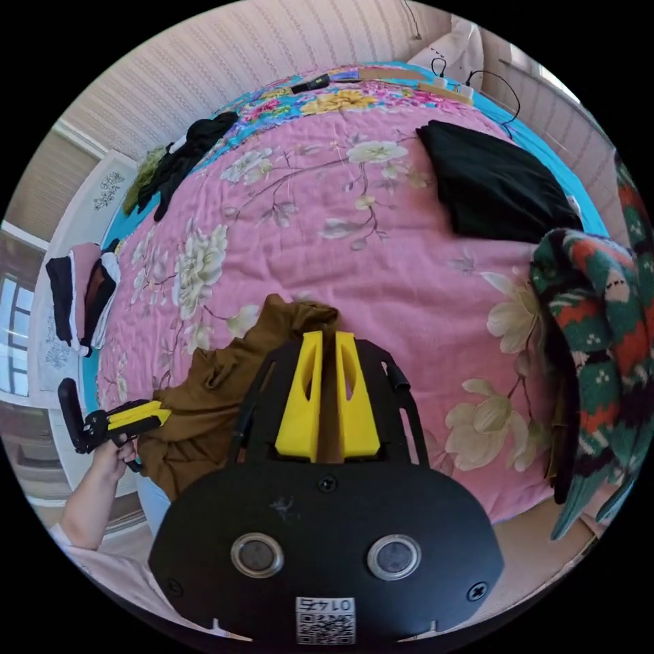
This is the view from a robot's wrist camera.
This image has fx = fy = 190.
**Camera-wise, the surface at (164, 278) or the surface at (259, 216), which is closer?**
The surface at (259, 216).

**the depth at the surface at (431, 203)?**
0.190 meters.

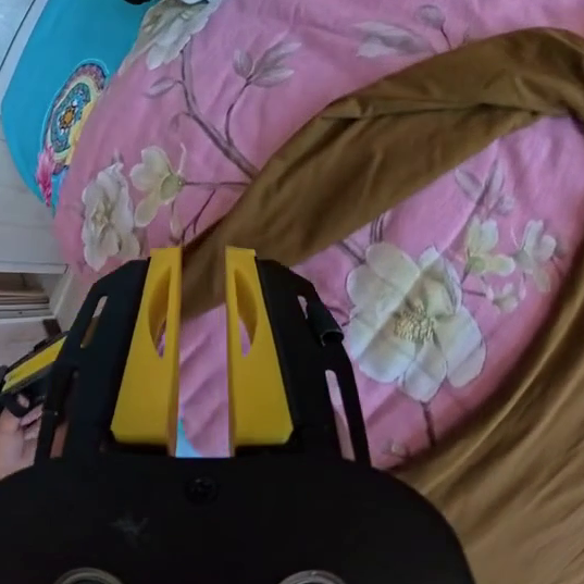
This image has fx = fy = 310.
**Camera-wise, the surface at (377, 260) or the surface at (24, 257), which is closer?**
The surface at (377, 260).

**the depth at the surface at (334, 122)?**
0.171 meters.

